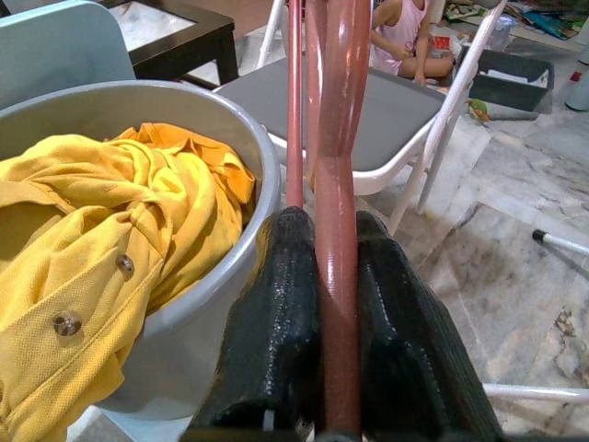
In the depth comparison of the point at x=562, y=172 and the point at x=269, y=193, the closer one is the point at x=269, y=193.
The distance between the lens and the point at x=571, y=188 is 115.5 cm.
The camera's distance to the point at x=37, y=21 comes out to 42.2 cm.
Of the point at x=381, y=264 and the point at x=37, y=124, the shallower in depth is the point at x=381, y=264.
